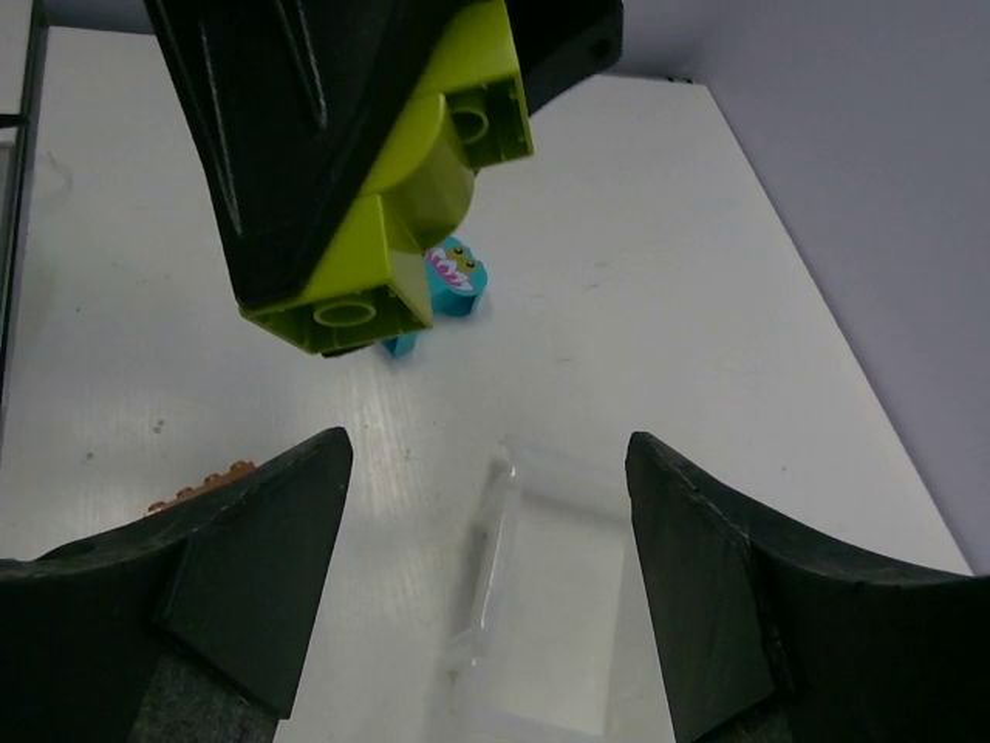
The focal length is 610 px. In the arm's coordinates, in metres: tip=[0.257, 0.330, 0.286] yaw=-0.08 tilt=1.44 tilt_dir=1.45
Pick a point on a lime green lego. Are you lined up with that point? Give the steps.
Lime green lego: pixel (461, 124)
Spot straight below the gripper: (371, 621)
Offset right in the picture ≈ -0.019 m (measured parallel to the ground, though from here the point appears right of the landing spot)
Offset up in the picture ≈ 0.056 m
Picture right, in the arm's axes = (cos(yaw), sin(yaw)) = (cos(-0.08), sin(-0.08)) = (0.997, -0.080)
Picture up, in the arm's axes = (-sin(yaw), cos(yaw)) = (0.080, 0.997)
Move = offset right × picture right + offset up × picture up = -0.019 × (0.997, -0.080) + 0.056 × (0.080, 0.997) = (-0.014, 0.057) m
Target = tip + move = (0.257, 0.330) + (-0.014, 0.057) = (0.243, 0.387) m
Distance to move = √((-0.014)² + 0.057²) = 0.059 m
Lined up (within 0.02 m)? 0.059 ≥ 0.02, so no
